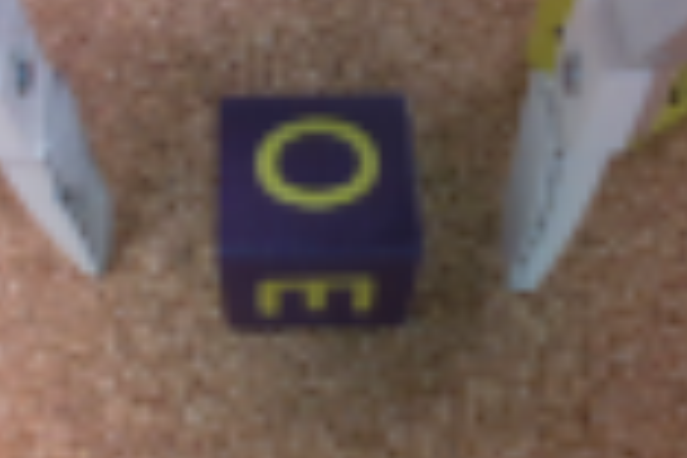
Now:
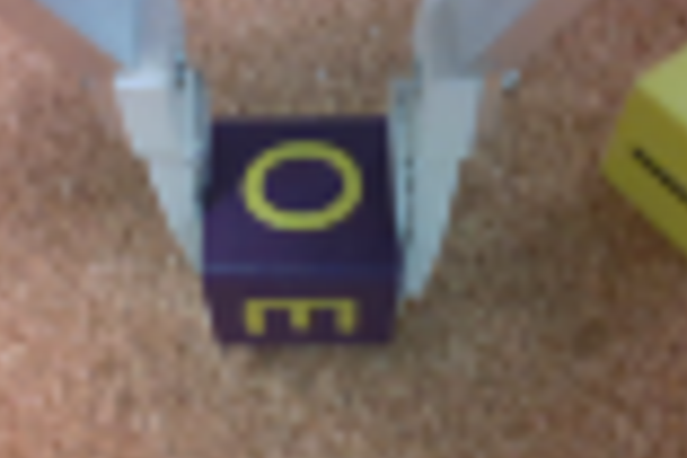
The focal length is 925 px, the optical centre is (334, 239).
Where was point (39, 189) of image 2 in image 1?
out of view
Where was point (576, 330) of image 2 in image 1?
[486, 215]
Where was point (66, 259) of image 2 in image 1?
out of view
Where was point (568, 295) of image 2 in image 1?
[480, 180]
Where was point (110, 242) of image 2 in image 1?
out of view
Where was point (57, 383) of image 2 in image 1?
out of view
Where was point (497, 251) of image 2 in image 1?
hidden
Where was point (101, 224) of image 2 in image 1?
out of view
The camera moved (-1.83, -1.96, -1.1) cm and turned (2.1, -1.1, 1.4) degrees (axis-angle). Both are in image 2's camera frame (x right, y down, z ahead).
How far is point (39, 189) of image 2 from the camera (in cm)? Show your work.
Same point in image 1: out of view, so can't triangulate
Estimated depth ≈ 23.2 cm
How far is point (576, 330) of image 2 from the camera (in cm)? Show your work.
Same point in image 1: (486, 215)
Lens distortion: small
With the camera's turn undone = (486, 215) rotated by (-2.1, 1.1, -1.4) degrees = (504, 245)
Parallax in y = 245 - 330 = -85 px
Pixels from centre = 245 - 239 = 6 px
Depth = (focal length × move down - pixels from centre × move ahead) / parallax = (925 × (-1.96) - 6 × (-1.1)) / (-85) = (-1813 - (-6.6)) / (-85) = -1806.4 / (-85) = 21.3 cm
